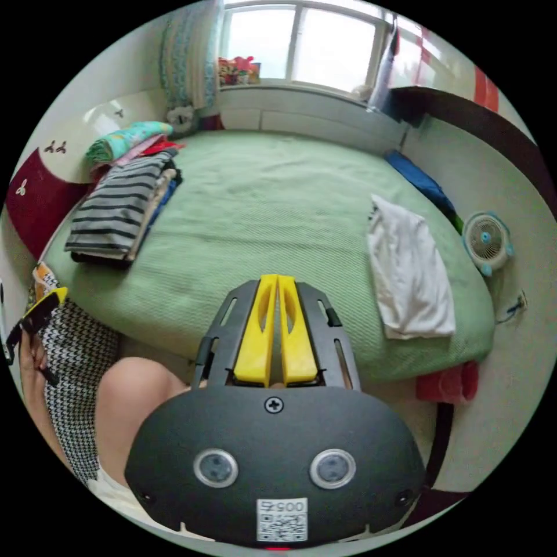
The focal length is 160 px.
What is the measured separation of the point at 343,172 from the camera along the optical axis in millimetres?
627

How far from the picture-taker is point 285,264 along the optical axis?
31.9 cm

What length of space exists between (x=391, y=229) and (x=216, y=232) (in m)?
0.414

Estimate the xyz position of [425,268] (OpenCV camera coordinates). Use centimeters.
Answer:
(33.7, -3.1, 28.7)

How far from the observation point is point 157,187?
0.348 metres

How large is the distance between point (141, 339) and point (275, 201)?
0.503 meters

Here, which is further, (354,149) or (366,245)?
(354,149)

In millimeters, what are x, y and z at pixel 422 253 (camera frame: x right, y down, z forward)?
(349, -69, 305)

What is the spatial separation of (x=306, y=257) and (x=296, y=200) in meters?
0.210

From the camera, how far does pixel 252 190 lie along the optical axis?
45.0 cm

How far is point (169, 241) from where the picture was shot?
0.343 metres

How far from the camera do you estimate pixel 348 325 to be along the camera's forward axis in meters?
0.260

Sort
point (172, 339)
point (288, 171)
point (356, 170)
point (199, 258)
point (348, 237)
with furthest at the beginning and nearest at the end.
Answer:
point (356, 170), point (288, 171), point (348, 237), point (199, 258), point (172, 339)

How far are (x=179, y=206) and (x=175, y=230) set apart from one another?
10.5 cm

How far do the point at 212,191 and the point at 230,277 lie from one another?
331 mm

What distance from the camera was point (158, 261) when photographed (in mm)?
315

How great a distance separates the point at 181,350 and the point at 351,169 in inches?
39.41

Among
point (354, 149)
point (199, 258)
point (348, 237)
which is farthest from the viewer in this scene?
point (354, 149)

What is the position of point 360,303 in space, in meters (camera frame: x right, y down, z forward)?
(0.148, 0.040, 0.280)

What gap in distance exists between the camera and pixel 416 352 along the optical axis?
25.8 centimetres

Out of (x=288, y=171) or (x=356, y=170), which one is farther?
(x=356, y=170)

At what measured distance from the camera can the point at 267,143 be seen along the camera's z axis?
815 mm

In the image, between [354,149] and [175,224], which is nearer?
[175,224]
